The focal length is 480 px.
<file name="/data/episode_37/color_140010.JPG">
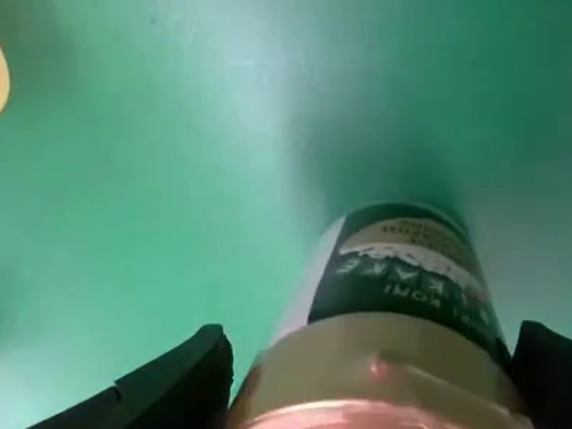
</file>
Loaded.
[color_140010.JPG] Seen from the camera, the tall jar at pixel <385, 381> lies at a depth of 70 millimetres.
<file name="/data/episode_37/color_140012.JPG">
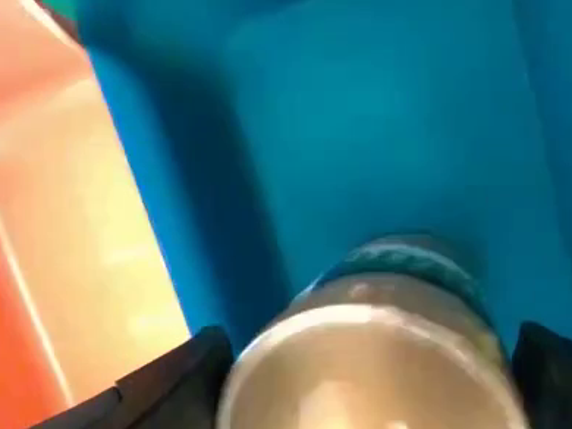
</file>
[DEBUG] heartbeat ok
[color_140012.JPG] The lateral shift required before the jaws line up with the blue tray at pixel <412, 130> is 20 millimetres right.
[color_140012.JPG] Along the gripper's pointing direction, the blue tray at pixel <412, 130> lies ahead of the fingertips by 84 millimetres.
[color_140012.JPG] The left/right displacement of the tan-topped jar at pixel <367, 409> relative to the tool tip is 4 millimetres left.
